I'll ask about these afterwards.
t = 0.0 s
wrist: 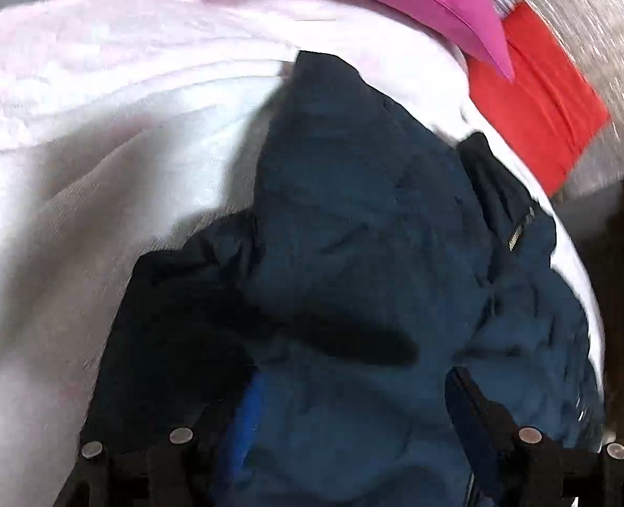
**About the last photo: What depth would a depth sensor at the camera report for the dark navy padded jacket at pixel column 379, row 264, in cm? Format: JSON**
{"value_cm": 14.4}

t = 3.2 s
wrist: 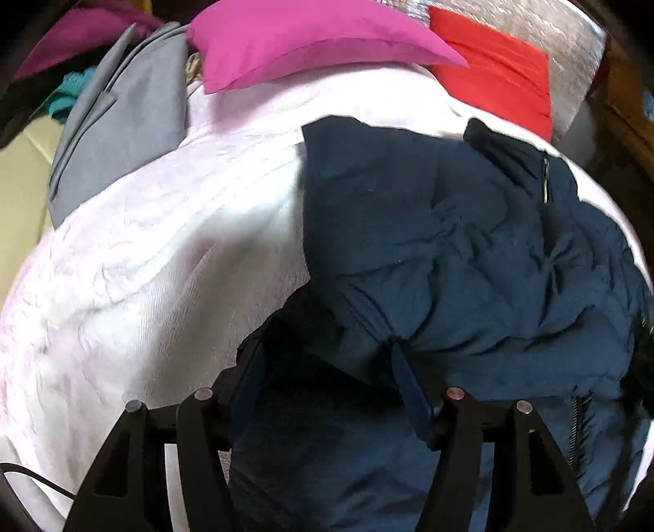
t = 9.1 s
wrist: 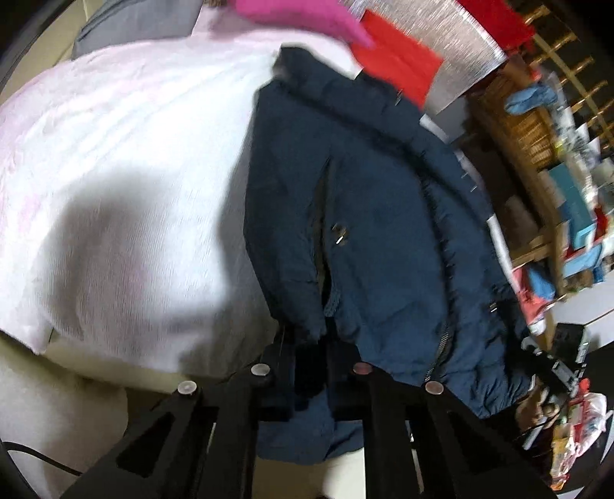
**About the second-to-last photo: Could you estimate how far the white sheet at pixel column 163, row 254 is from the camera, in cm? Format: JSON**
{"value_cm": 15.6}

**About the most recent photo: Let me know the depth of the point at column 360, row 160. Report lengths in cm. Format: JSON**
{"value_cm": 23.1}

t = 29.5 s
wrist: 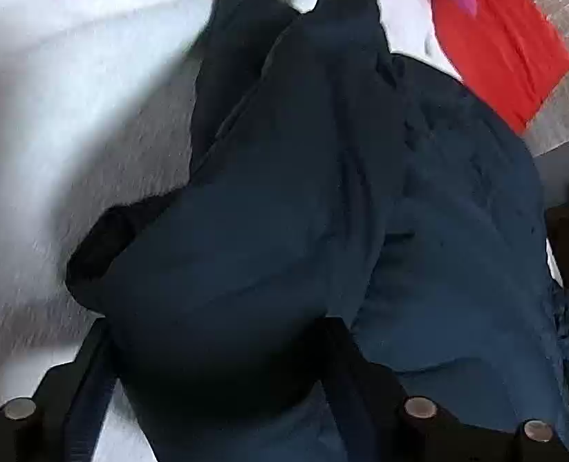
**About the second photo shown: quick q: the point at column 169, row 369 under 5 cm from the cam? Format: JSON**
{"value": false}

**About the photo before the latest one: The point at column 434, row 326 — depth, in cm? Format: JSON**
{"value_cm": 20.1}

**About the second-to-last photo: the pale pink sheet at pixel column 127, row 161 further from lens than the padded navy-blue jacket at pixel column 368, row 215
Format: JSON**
{"value": false}

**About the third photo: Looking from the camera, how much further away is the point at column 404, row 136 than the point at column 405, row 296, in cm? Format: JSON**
{"value_cm": 8.7}

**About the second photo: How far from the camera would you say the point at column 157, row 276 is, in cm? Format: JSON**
{"value_cm": 14.0}

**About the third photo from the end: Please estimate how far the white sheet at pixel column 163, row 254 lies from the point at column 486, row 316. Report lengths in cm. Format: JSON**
{"value_cm": 20.6}

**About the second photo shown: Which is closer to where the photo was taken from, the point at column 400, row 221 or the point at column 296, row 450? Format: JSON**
{"value": "point at column 296, row 450"}

